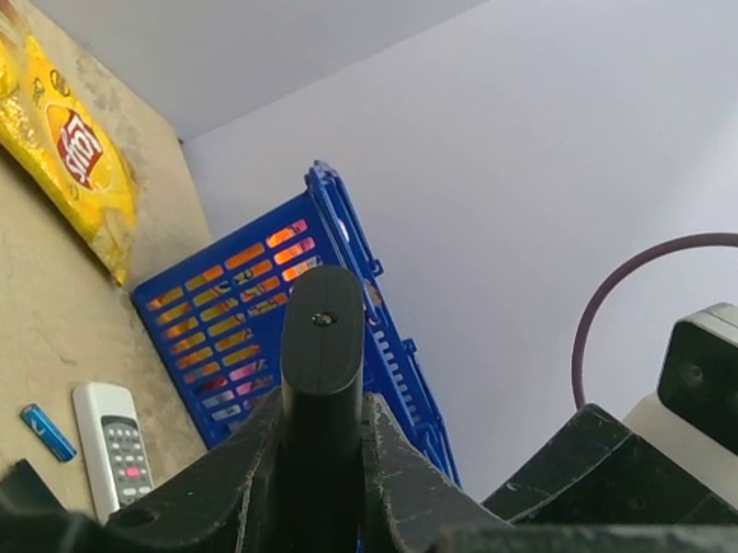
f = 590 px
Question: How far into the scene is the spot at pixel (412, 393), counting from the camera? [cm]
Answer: Depth: 79.2 cm.

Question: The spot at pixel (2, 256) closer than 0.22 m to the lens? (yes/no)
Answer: no

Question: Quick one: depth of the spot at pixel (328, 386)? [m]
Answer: Depth: 0.094 m.

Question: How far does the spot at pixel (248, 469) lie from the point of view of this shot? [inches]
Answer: About 3.7 in.

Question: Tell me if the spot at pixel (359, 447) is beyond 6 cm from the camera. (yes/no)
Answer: yes

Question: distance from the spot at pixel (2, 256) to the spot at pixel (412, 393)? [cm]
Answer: Roughly 53.2 cm.

